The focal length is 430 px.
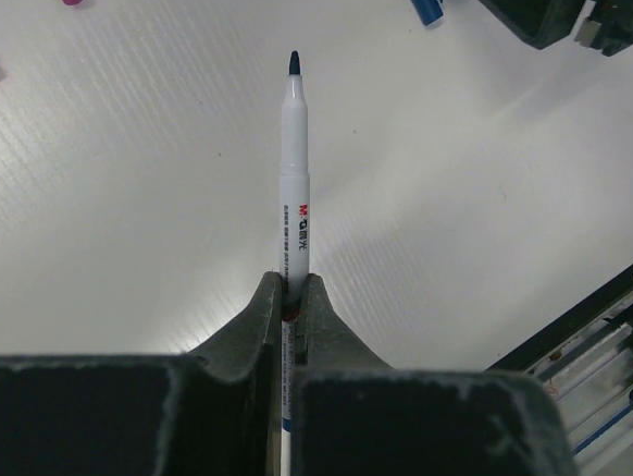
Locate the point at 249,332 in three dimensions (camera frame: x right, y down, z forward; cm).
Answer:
(-1.4, 2.0, 9.2)

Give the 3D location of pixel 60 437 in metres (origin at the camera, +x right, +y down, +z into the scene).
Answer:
(-0.018, 0.014, 0.030)

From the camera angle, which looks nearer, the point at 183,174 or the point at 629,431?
the point at 183,174

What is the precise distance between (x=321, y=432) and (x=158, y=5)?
0.708 ft

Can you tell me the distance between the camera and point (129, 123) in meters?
0.197

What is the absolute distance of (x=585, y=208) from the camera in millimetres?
278

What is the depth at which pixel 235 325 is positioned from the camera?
97 millimetres

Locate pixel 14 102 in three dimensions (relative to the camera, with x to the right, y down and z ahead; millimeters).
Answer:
(-132, -59, 184)

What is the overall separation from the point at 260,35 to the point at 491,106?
138 mm

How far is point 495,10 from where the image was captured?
0.601 ft

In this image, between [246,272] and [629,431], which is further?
[629,431]

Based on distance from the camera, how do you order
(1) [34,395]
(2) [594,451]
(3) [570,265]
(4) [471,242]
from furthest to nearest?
(2) [594,451]
(3) [570,265]
(4) [471,242]
(1) [34,395]

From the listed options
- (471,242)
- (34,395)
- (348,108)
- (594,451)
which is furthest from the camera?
(594,451)

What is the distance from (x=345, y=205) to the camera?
0.762 feet

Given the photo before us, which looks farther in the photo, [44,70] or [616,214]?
[616,214]

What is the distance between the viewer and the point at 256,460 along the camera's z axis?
0.219 ft

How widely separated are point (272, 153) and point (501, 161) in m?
0.140

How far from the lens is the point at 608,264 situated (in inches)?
11.47

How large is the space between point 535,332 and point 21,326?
0.298 m

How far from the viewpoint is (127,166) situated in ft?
0.656

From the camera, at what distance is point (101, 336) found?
0.681 feet

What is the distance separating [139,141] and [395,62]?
138mm
